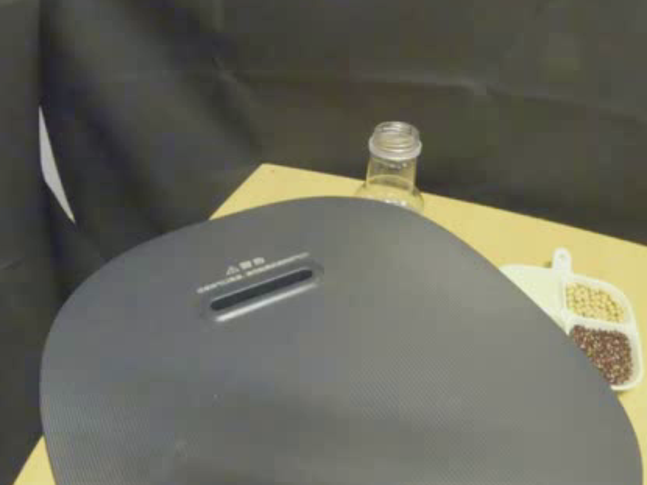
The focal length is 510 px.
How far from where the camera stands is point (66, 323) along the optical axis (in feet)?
0.754

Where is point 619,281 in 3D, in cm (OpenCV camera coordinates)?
(39.9, 5.3, 58.7)

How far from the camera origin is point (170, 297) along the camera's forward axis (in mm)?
239

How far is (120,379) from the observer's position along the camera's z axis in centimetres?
20.4

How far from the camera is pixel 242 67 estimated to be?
0.724 meters

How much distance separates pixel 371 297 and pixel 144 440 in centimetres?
12.6

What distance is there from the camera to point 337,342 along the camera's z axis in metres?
0.213

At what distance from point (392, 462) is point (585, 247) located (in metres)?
0.610

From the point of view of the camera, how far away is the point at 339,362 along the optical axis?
204 mm

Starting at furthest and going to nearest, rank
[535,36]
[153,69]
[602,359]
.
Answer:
[153,69], [535,36], [602,359]

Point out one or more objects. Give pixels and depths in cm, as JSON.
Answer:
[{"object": "rice cooker", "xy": [326, 387], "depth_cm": 19.6}]

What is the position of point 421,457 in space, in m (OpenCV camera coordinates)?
(0.034, 0.092, 0.169)

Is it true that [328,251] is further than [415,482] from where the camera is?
Yes

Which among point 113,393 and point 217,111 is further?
point 217,111

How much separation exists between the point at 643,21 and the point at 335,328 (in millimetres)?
601

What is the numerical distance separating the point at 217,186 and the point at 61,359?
0.696 meters

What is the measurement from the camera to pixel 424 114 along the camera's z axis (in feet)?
2.238

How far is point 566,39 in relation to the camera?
1.782 feet
